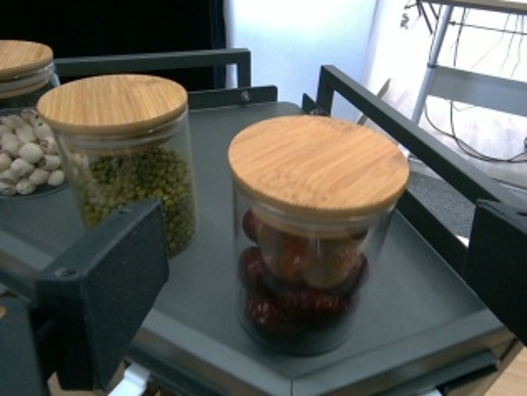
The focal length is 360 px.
How much jaw opening does the jar @ <320, 168> require?
2.2 inches wide.

Please tell me how long the jar @ <320, 168> is.
I'd put the jar @ <320, 168> at 4.2 inches.

Where along the depth axis is the jar @ <320, 168>, counting from the camera?
About 5.0 inches.

